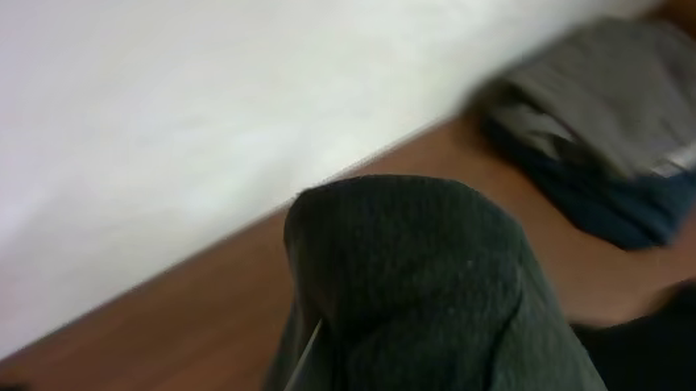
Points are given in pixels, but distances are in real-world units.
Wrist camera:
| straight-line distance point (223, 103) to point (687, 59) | 567 millimeters. |
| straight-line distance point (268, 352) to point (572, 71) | 502 millimeters. |
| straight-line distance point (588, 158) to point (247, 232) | 421 millimeters. |
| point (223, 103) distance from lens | 374 millimeters. |
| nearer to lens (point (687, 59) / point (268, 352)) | Point (268, 352). |
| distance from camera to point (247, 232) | 532 millimeters. |
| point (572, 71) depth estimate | 540 millimeters. |
